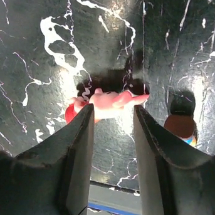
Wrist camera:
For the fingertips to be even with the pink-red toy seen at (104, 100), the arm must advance 0.7 centimeters.
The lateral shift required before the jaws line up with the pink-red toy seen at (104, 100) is 0.5 centimeters to the left.
